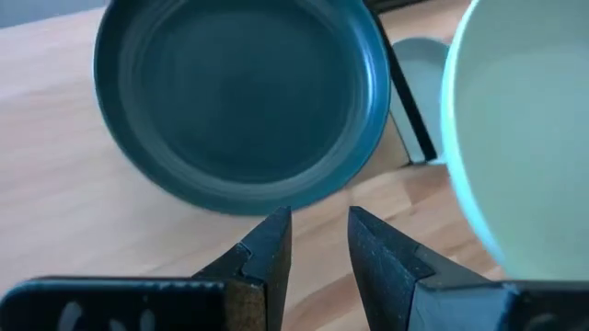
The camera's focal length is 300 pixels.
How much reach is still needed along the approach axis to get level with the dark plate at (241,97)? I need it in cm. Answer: 12.3
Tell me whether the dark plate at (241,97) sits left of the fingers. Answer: yes
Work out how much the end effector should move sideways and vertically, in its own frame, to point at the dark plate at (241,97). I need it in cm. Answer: 5.0 left / 3.0 up
